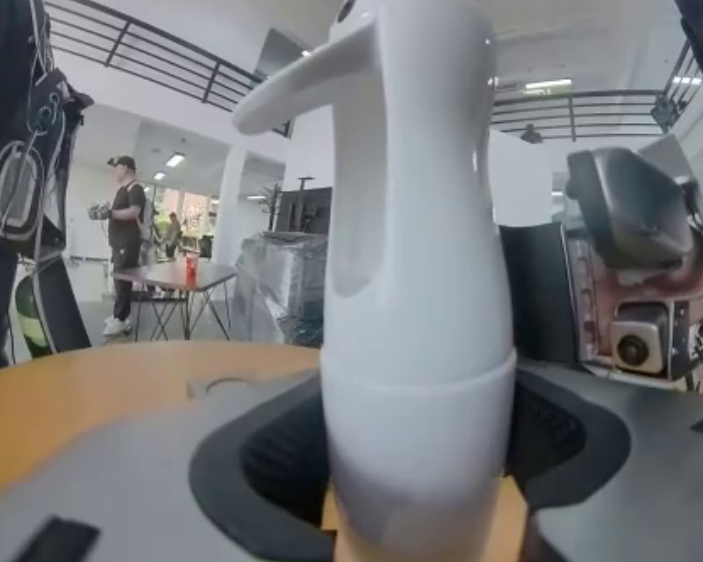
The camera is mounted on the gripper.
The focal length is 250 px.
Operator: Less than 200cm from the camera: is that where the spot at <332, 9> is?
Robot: no
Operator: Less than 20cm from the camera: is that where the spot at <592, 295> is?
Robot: yes
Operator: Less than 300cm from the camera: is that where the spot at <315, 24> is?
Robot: no
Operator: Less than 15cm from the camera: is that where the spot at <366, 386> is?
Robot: yes
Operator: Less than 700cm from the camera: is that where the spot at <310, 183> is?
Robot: yes
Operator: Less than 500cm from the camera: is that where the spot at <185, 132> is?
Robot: yes
